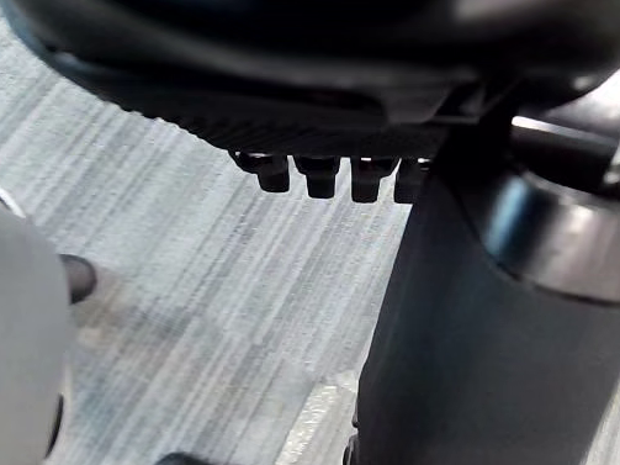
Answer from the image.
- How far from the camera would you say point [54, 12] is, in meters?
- 0.056 meters
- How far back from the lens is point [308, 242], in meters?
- 0.557 meters
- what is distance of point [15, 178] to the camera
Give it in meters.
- 0.495 meters
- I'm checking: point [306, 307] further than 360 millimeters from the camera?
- yep
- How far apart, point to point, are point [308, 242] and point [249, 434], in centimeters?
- 27.7 centimeters
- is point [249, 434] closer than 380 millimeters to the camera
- nope
